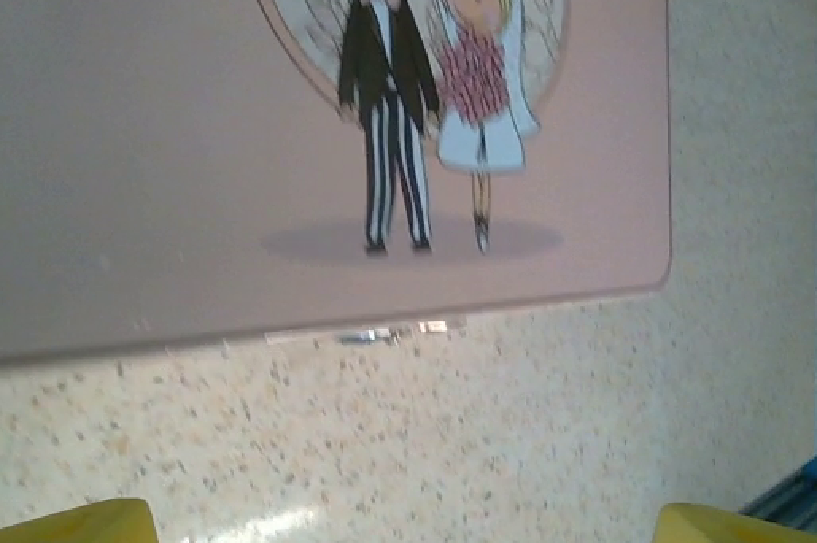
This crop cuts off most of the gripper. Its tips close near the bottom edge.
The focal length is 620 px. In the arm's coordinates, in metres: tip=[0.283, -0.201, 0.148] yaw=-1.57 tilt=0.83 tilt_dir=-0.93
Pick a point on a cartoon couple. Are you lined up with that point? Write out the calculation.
Cartoon couple: pixel (394, 84)
Where the gripper would land if lowered vertically: (123, 409)
Error right in the image ≈ 0.040 m
Error up in the image ≈ 0.089 m
Image right, in the arm's axes = (cos(yaw), sin(yaw)) = (cos(-1.57), sin(-1.57)) = (0.001, -1.000)
Image up, in the arm's axes = (-sin(yaw), cos(yaw)) = (1.000, 0.001)
Move = error right × image right + error up × image up = 0.040 × (0.001, -1.000) + 0.089 × (1.000, 0.001) = (0.089, -0.040) m
Target = tip + move = (0.283, -0.201) + (0.089, -0.040) = (0.372, -0.241) m
Distance to move = √(0.089² + (-0.040)²) = 0.098 m
Lined up (within 0.02 m)? 0.098 ≥ 0.02, so no
